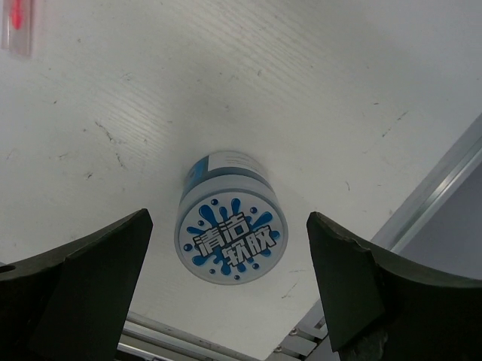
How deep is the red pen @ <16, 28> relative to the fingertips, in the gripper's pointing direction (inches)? 3.9 in
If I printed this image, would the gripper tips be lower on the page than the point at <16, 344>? no
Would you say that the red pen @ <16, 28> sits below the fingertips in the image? no
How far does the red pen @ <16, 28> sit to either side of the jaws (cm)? left: 12.8 cm
